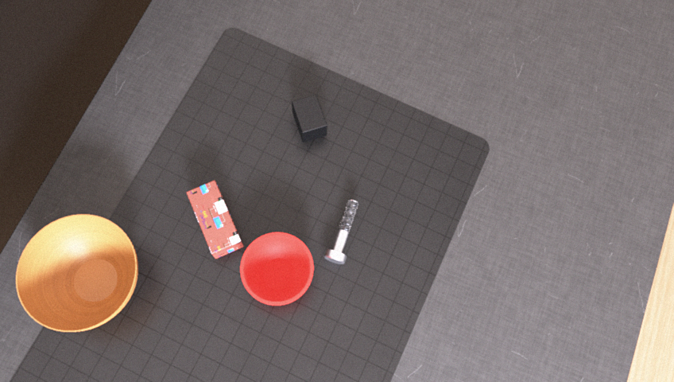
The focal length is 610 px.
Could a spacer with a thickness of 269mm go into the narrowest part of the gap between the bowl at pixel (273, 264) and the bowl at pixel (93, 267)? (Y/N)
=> N
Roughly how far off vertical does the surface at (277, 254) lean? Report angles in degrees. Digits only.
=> 48
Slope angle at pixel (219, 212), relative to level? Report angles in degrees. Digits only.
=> 0
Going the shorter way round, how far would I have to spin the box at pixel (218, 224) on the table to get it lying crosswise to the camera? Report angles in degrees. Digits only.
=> 65
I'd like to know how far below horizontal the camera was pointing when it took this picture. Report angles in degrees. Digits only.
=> 73
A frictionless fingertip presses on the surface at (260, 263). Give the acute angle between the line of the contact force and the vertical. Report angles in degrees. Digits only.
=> 46
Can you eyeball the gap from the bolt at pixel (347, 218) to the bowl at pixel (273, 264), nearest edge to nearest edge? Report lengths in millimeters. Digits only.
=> 23
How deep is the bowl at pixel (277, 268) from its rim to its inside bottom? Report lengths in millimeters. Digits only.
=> 46
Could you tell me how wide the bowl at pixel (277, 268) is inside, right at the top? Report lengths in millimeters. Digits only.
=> 88
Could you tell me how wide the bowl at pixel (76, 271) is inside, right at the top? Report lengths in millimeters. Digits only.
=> 146
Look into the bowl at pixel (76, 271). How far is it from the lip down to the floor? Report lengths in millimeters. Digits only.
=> 71
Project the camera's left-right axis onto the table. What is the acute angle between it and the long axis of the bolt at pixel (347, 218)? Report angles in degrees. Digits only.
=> 72
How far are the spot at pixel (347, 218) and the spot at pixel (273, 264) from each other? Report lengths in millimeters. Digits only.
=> 122
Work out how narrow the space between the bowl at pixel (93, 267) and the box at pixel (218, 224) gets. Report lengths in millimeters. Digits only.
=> 90
